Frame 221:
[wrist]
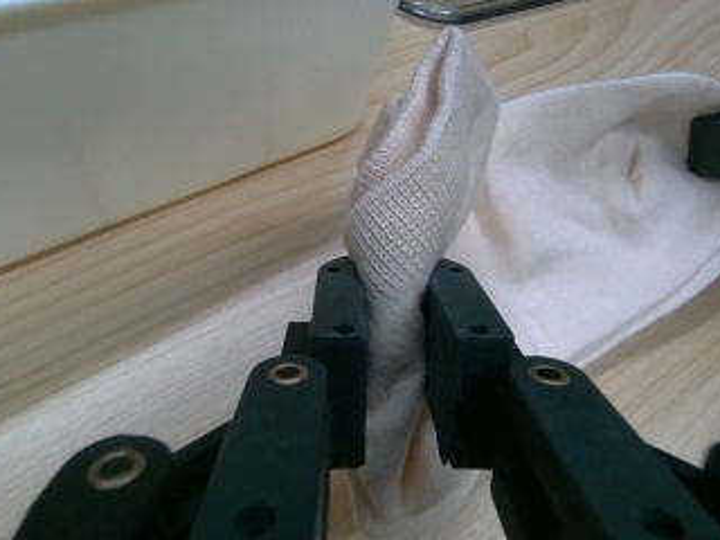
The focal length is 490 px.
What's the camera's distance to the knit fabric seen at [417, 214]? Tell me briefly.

Looks like 9.5 cm.

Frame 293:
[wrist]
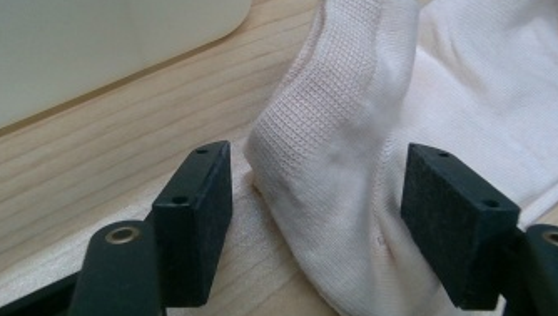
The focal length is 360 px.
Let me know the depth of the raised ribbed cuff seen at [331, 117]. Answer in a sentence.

It's about 9.5 cm away.

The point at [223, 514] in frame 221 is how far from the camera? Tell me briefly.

Close to 4.8 cm.

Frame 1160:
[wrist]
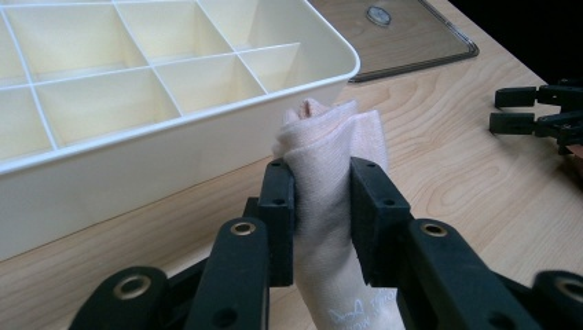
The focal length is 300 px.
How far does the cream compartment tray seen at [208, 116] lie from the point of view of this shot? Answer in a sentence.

Its depth is about 13.3 cm.

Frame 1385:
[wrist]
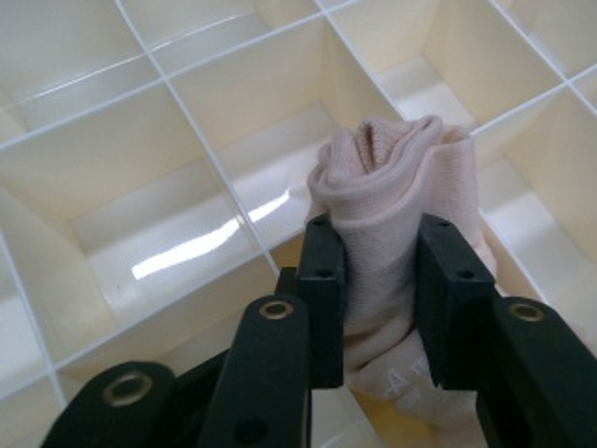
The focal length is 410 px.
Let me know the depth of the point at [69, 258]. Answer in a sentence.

I'd say 14.5 cm.

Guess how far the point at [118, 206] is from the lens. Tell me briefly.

16.3 cm, roughly.

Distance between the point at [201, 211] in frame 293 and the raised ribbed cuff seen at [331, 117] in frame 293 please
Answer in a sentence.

That's roughly 4.4 cm.

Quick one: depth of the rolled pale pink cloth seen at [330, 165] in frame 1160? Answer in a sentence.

It's 9.5 cm away.

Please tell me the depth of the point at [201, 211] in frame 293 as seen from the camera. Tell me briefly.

Depth: 6.9 cm.

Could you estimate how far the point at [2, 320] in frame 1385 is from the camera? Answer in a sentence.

The depth is 15.0 cm.

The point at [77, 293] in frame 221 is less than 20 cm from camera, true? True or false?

True

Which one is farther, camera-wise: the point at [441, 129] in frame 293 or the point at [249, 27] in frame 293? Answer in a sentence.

My answer is the point at [249, 27] in frame 293.

